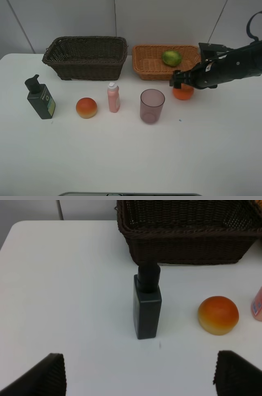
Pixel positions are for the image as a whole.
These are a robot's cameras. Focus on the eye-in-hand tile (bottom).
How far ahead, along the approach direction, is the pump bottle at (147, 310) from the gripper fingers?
Close to 22.1 centimetres.

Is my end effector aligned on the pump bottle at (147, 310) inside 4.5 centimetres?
no

